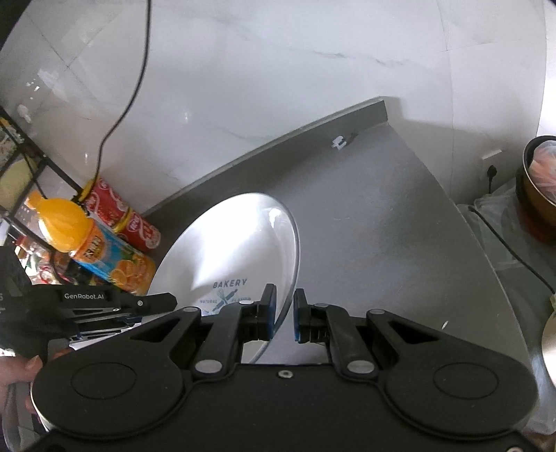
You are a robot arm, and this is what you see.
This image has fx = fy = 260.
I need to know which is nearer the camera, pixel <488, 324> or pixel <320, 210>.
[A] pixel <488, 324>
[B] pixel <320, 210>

[A] pixel <488, 324>

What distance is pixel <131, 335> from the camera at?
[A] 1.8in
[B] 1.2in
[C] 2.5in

[C] 2.5in

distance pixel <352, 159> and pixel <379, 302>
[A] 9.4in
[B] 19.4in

[A] 9.4in

